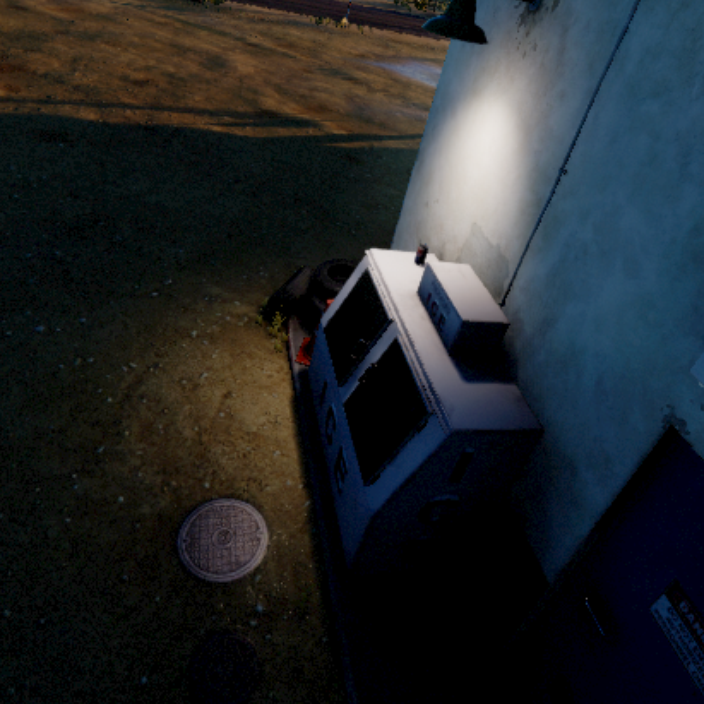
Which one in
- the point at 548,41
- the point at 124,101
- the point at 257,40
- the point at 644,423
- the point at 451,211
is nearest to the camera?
the point at 644,423

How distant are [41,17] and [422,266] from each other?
16982 millimetres

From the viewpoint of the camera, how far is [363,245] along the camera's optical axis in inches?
323

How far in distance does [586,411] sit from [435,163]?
109 inches

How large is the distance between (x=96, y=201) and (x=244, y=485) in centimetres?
536

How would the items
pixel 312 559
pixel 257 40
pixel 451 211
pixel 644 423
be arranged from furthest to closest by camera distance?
pixel 257 40 → pixel 451 211 → pixel 312 559 → pixel 644 423

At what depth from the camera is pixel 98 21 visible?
15.9 metres

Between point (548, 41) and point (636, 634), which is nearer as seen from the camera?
point (636, 634)

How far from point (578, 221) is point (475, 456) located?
1.51 meters

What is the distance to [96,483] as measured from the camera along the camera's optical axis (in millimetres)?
4381

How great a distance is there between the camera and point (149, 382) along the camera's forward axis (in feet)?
17.1

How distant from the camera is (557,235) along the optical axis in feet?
10.8

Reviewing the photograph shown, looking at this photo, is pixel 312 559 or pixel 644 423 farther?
pixel 312 559

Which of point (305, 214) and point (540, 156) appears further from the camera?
point (305, 214)

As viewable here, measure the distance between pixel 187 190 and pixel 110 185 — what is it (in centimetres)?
115

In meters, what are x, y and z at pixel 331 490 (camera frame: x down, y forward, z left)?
(1.09, 4.58, 0.17)

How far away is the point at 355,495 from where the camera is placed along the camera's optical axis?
13.0 ft

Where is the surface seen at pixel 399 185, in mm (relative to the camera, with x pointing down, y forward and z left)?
(-3248, 10385, -936)

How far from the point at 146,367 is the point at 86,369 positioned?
55cm

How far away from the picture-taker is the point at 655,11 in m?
2.54

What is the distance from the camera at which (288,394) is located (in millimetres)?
5400

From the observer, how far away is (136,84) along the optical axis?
12.1 m

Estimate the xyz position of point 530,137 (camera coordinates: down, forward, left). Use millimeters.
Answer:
(-1427, 3519, -1189)
